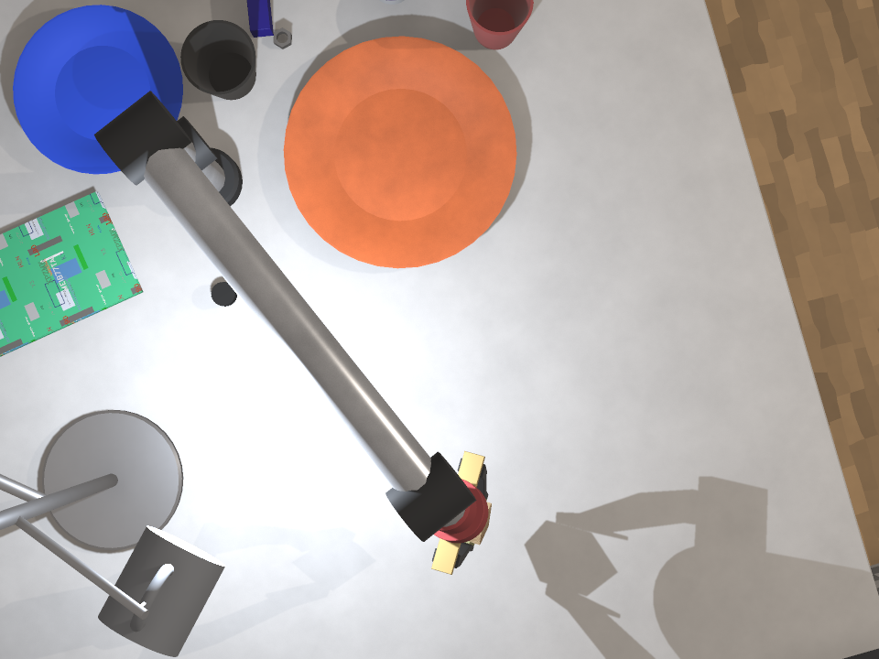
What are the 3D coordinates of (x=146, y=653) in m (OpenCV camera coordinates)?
(-0.324, 0.359, 1.447)

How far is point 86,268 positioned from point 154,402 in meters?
0.166

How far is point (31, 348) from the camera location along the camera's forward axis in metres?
1.455

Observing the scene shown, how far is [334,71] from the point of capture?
4.738ft

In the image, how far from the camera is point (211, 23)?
4.516ft

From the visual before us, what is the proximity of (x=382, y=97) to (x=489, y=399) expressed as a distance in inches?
14.04

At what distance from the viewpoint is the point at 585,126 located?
1461 millimetres

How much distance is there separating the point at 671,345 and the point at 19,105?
767 millimetres

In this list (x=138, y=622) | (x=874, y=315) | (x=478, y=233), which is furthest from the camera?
(x=874, y=315)

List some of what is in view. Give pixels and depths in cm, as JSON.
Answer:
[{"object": "plate", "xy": [400, 152], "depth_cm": 145.6}, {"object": "mug", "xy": [164, 590], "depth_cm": 110.0}]

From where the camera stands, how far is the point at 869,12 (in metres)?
2.132

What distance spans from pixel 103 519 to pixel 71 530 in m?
0.036

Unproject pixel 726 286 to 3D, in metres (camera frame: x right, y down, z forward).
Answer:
(0.319, -0.047, 1.457)

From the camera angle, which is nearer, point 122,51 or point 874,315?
point 122,51

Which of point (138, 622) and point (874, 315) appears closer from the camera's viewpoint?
point (138, 622)

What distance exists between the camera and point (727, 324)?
4.776 ft

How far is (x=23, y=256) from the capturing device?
144.8 centimetres

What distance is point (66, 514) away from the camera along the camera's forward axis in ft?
4.714
